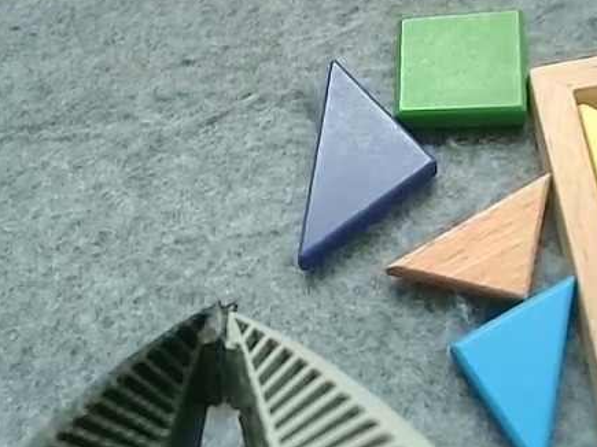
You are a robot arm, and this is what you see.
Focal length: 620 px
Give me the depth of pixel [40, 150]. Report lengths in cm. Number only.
21
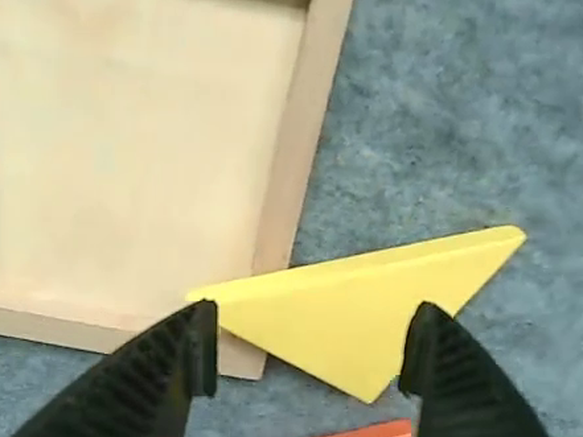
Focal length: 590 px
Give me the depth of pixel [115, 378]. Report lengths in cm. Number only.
10
